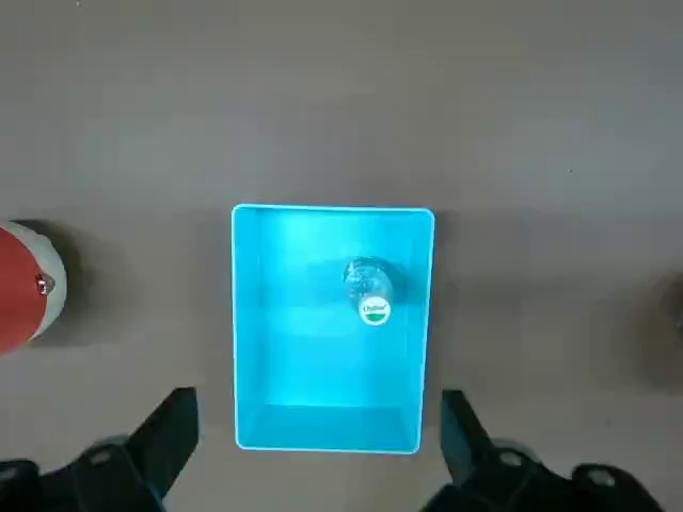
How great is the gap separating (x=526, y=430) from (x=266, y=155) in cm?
57.6

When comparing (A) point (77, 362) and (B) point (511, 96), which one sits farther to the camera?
(A) point (77, 362)

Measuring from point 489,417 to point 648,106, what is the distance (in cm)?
50.1

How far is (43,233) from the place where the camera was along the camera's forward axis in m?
0.598

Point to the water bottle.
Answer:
(370, 286)

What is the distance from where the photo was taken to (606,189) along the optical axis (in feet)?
1.911

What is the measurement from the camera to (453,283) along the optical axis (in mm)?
606

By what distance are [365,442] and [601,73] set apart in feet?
1.951

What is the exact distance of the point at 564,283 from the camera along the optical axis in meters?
0.605

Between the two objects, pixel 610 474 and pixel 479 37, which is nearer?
pixel 610 474

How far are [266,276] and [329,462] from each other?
1.031 ft

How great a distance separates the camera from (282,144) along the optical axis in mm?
576

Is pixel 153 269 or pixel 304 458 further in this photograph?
pixel 304 458

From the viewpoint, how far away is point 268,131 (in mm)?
573

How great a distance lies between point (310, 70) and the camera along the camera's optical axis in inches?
22.03

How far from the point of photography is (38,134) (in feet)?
1.891

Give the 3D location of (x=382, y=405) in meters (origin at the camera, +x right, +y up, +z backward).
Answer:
(0.061, -0.222, -0.638)

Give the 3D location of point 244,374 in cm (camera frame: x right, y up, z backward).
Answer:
(-13.1, -15.1, -55.2)
